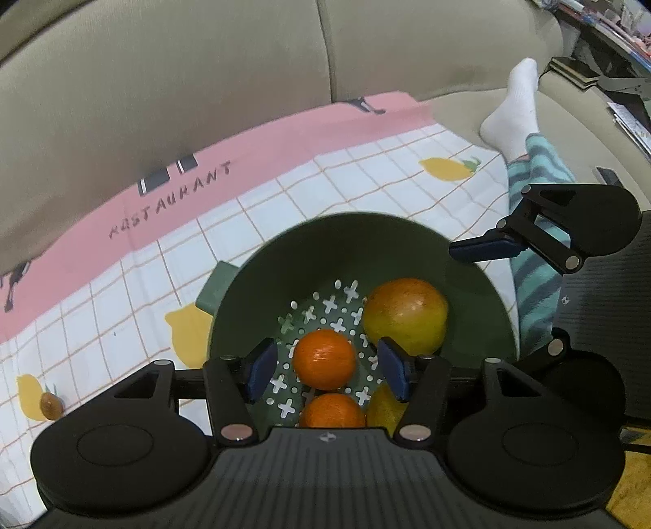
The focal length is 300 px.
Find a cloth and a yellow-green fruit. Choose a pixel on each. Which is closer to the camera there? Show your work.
Cloth: pixel (536, 281), depth ≈ 23.7 cm
Yellow-green fruit: pixel (407, 311), depth ≈ 20.0 cm
Depths: 20.0 < 23.7
Answer: yellow-green fruit
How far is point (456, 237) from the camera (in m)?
0.30
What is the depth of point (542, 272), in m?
0.23
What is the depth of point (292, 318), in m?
0.24
